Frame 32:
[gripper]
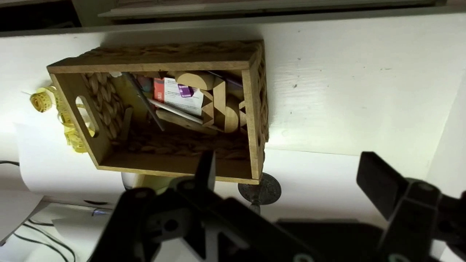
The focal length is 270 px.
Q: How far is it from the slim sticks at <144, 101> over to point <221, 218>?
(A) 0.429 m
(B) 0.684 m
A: A
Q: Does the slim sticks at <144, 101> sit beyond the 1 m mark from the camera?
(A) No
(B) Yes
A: A
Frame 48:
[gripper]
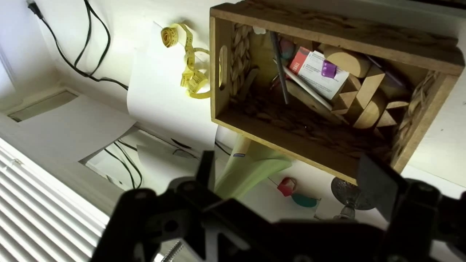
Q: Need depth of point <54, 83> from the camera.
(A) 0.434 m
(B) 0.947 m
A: B
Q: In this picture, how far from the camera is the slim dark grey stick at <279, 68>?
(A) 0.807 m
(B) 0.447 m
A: B
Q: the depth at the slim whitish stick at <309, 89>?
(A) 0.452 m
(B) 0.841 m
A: A
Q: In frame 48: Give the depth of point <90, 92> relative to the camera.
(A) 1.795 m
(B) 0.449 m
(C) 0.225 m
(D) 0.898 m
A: D
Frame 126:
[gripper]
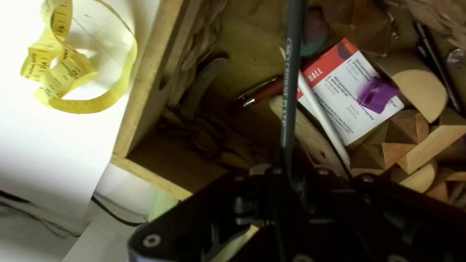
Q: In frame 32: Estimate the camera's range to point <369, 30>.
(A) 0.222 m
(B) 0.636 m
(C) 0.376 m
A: C
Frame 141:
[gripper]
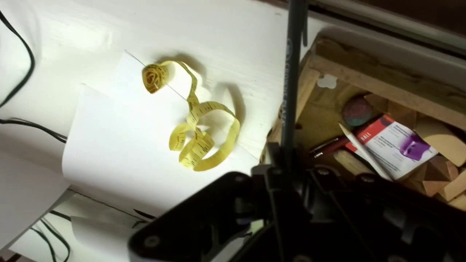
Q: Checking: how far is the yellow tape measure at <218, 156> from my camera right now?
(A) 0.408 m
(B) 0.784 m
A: A
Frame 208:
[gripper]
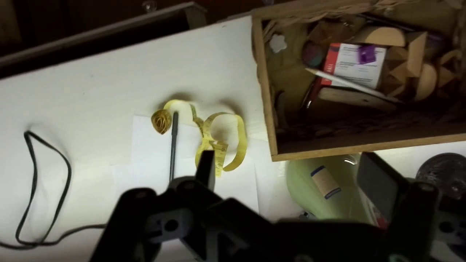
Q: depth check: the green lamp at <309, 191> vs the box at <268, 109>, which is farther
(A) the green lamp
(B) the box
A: A
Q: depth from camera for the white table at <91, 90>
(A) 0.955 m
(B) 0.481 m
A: B
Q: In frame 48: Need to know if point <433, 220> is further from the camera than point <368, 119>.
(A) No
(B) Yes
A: A
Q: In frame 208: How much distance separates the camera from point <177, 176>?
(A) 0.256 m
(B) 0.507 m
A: B
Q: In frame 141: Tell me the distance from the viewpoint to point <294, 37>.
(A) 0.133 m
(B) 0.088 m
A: A
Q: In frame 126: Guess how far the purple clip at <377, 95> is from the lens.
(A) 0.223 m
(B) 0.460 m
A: A
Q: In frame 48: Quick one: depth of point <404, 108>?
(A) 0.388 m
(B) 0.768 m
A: A
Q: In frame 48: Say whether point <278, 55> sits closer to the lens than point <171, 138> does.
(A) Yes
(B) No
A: A
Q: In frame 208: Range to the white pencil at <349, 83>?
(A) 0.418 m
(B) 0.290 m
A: A
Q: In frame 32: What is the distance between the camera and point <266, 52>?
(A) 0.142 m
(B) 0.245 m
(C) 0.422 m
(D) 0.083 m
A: C
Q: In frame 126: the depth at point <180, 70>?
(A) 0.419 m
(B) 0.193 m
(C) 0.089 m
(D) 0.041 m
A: B
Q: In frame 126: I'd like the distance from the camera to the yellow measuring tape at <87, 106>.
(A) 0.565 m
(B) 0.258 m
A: B
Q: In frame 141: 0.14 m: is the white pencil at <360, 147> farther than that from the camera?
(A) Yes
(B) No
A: A
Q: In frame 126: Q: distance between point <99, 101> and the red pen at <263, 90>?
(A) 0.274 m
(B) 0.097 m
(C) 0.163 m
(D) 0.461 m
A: C
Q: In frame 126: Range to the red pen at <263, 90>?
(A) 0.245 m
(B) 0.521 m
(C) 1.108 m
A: A
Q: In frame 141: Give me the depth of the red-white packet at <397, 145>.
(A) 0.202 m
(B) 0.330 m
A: B
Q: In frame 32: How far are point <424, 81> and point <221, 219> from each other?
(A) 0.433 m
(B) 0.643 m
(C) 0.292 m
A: A
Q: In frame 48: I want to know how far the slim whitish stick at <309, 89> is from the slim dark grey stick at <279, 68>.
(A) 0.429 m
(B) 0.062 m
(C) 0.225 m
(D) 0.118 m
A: B
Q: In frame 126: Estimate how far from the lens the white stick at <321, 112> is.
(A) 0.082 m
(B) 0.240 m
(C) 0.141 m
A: B
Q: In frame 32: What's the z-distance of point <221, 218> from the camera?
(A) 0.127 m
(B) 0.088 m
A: B
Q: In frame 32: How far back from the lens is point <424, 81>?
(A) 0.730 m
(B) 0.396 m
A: B
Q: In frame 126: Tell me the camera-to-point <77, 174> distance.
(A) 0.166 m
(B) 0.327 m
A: B
